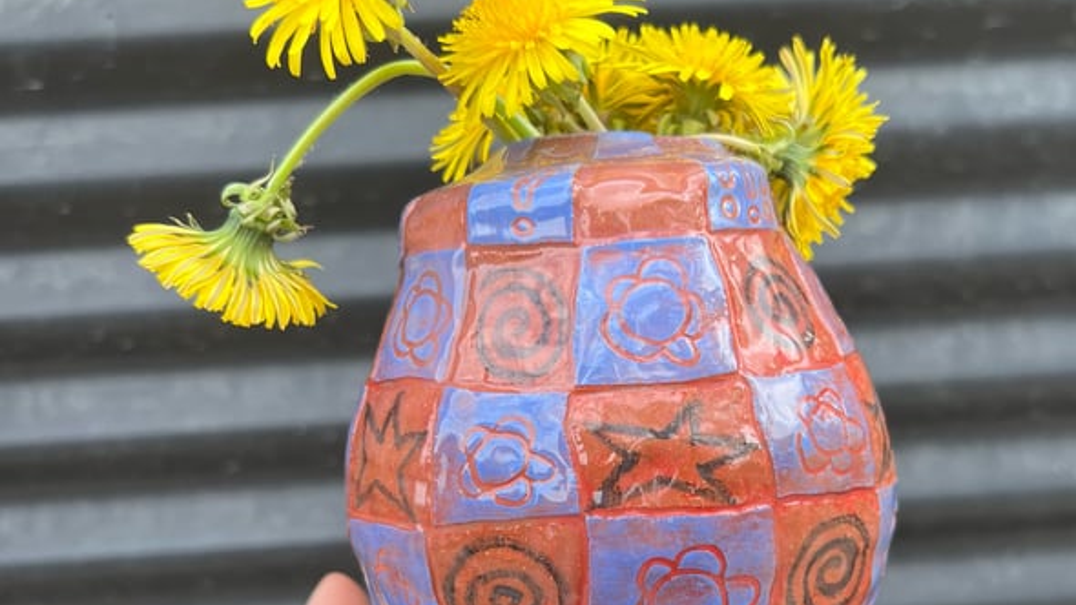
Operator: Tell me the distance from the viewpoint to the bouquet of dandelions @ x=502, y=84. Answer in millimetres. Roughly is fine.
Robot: 264 millimetres.
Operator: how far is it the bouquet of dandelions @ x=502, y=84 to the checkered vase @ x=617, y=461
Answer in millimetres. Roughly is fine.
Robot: 65 millimetres.
